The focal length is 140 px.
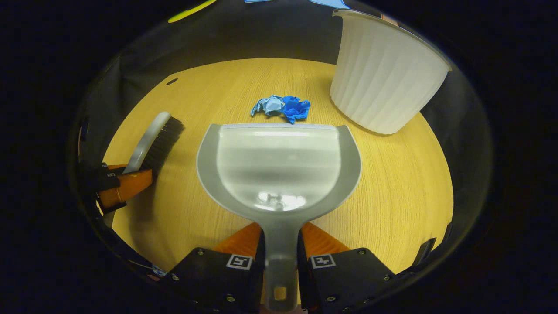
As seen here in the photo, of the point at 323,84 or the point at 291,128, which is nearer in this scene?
the point at 291,128

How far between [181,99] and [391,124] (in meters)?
0.470

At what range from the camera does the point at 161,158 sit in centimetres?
17.7

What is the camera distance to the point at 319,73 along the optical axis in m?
0.319

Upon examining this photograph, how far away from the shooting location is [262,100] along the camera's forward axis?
20.6 centimetres

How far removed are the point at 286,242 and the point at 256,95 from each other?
28.1 cm

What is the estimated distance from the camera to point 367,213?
15.6 cm

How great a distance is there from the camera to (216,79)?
0.294 metres

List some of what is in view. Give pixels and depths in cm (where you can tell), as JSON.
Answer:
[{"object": "wooden desktop", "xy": [392, 192], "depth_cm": 17.0}, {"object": "crumpled blue trash", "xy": [281, 107], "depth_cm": 21.3}, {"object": "grey dustpan", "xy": [279, 168], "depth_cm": 17.4}, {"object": "broom", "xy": [154, 144]}, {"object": "white ribbed garbage bin", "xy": [383, 74]}]

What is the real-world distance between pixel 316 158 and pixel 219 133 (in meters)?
0.143

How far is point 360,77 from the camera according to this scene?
0.143 meters

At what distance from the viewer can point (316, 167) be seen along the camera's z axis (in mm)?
173

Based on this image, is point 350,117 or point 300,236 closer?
point 300,236

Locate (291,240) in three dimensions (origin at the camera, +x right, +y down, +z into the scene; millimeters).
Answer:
(10, 78, 101)

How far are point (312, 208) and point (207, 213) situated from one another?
5.11 inches

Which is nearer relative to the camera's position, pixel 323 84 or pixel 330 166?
pixel 330 166

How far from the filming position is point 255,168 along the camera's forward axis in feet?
0.568

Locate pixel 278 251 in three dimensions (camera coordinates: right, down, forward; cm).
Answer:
(-0.1, 8.5, 9.2)
